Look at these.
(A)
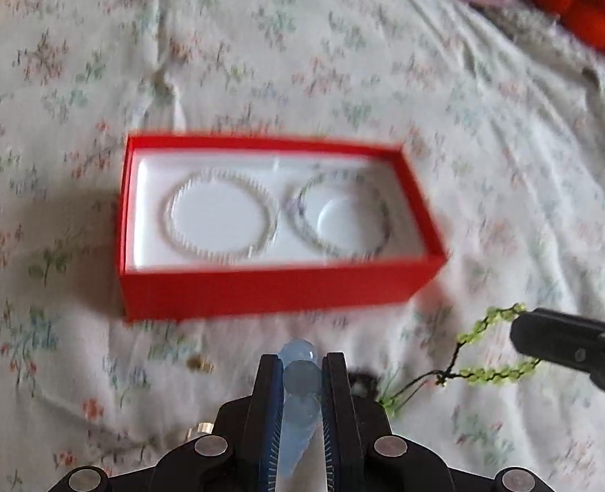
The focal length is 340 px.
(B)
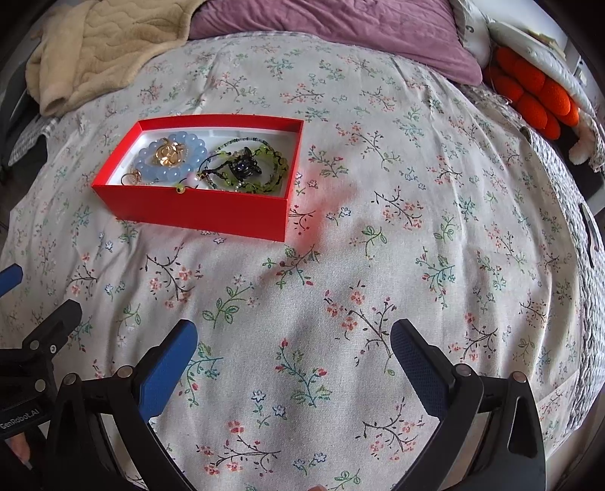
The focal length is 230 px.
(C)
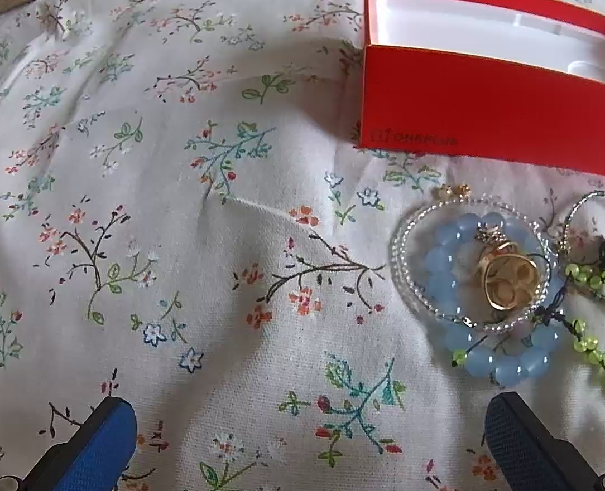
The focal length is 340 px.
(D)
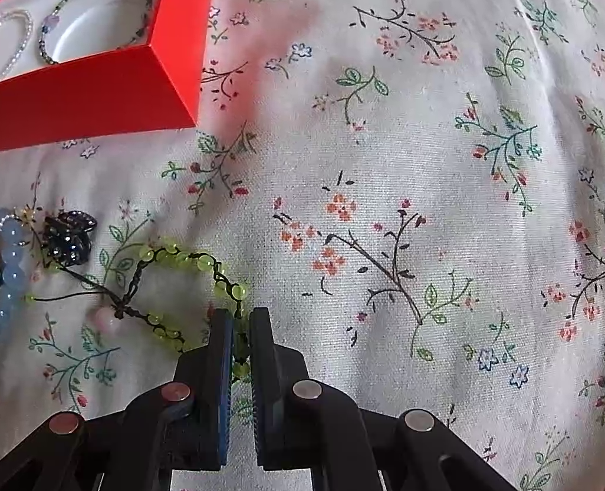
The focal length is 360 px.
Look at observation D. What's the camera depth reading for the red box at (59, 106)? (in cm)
11.8cm
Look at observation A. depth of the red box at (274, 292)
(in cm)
21.0cm
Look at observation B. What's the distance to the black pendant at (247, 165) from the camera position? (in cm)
16.5cm
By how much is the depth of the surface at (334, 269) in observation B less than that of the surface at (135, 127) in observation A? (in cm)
10.2cm
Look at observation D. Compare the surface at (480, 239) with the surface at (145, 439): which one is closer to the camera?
The surface at (145, 439)
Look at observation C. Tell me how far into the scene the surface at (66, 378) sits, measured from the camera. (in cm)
14.2cm
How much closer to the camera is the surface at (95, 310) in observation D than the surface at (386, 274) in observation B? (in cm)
4.0cm
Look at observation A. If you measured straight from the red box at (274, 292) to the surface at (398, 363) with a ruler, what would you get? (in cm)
9.4cm
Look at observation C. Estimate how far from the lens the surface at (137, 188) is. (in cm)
18.8cm
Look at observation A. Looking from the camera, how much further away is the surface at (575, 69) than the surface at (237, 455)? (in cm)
40.7cm
